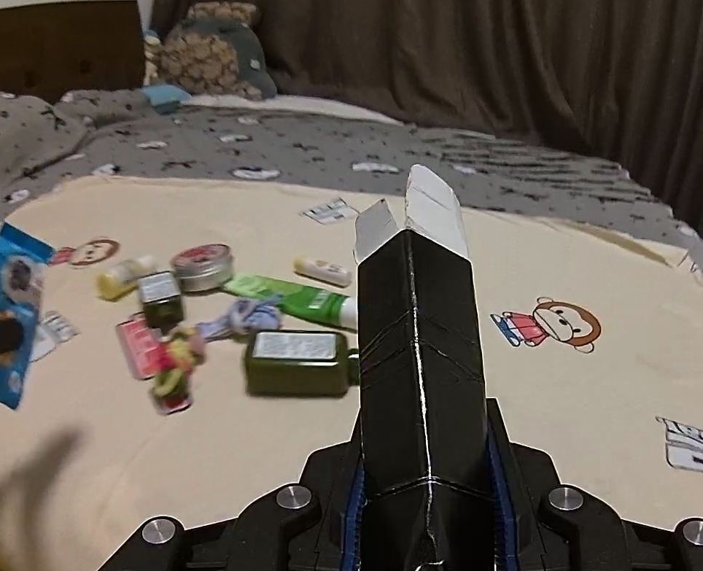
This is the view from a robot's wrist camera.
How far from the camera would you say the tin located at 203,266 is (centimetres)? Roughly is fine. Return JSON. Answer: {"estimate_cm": 44}
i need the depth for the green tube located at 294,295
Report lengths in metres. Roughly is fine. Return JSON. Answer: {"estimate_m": 0.43}
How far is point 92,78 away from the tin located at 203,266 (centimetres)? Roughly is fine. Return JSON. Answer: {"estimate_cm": 145}
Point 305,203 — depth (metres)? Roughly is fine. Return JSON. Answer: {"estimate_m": 0.67}
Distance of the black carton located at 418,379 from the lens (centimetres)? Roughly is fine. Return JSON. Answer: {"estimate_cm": 10}
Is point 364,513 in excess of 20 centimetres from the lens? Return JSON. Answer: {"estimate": false}
